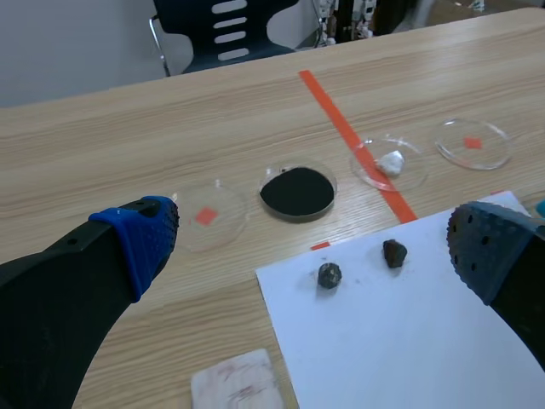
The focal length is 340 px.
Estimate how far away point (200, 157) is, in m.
0.429
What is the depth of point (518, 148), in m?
0.421
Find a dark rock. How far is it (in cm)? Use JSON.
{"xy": [394, 250], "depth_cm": 31.6}
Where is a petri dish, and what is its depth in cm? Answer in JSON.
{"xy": [478, 145], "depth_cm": 42.7}
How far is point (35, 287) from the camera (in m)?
0.062
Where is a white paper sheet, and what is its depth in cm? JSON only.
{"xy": [407, 340], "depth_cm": 28.2}
